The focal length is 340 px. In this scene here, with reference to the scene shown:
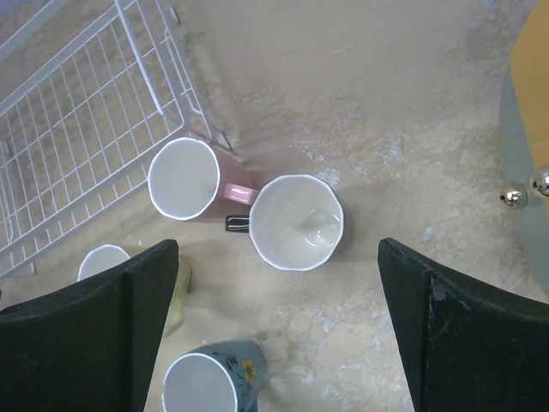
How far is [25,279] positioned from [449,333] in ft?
2.162

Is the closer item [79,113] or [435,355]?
[435,355]

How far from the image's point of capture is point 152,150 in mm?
356

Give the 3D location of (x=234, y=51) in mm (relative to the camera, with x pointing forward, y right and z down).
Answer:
(457, -62, -217)

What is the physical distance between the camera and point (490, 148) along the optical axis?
340 millimetres

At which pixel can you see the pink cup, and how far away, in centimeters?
(184, 179), 38.0 centimeters

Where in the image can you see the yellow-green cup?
(104, 262)

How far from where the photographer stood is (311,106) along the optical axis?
16.17 inches

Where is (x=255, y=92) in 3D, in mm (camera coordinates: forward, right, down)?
(439, -33, -154)

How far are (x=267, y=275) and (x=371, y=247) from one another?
127 mm

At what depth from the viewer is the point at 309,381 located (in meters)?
0.378

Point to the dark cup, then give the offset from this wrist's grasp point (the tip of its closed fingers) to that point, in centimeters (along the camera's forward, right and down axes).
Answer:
(296, 221), offset (25.0, 2.0, -0.2)

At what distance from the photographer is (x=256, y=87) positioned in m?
0.439

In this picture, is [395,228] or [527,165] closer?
[527,165]

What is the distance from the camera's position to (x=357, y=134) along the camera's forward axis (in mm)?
388

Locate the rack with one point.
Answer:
(141, 63)

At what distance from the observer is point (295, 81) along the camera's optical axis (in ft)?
1.383

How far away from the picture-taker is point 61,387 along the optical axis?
0.072 metres

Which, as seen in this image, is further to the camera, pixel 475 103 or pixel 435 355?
pixel 475 103

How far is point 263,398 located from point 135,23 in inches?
22.41

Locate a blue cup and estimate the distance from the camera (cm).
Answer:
(207, 381), 35.9 cm

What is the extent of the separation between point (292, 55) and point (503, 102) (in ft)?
0.818
